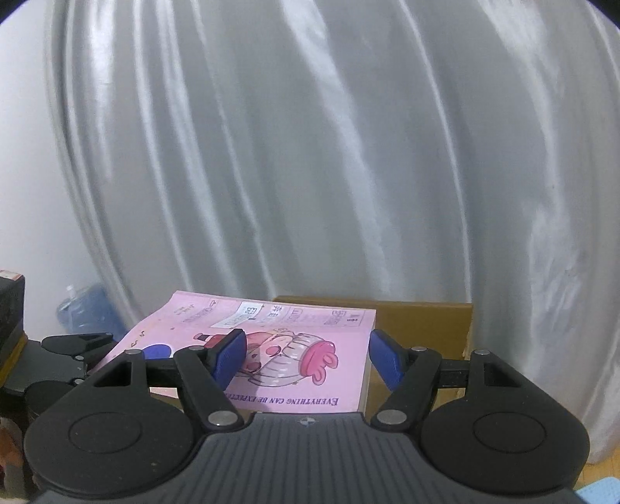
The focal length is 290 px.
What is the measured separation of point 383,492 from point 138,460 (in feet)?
0.150

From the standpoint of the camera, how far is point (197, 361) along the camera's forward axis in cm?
8.3

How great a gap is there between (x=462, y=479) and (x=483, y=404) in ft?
0.079

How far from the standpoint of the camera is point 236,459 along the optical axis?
1.72 inches

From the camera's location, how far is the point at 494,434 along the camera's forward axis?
4.5 cm

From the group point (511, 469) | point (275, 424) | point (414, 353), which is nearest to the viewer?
point (511, 469)

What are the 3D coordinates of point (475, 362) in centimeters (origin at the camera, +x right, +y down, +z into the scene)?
(5.3, 2.9, 7.6)

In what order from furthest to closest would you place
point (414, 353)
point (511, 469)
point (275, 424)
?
point (414, 353) → point (275, 424) → point (511, 469)

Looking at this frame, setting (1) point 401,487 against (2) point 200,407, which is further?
(2) point 200,407

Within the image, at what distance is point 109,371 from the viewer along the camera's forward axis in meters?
0.067

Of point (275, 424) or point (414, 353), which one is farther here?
point (414, 353)

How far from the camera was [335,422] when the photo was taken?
2.19 inches

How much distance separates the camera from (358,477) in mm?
40

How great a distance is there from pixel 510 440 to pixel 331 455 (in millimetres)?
39

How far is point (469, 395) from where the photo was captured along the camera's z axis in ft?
0.198

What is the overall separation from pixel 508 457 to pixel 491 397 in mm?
21

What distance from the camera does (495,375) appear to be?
0.226ft

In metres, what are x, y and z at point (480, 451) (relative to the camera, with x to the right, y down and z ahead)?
(0.035, 0.037, 0.042)

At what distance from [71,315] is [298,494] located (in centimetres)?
106.9

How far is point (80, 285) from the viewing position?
30.40 inches

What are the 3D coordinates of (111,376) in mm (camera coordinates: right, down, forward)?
(-59, 32, 66)

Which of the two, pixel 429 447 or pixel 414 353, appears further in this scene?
pixel 414 353
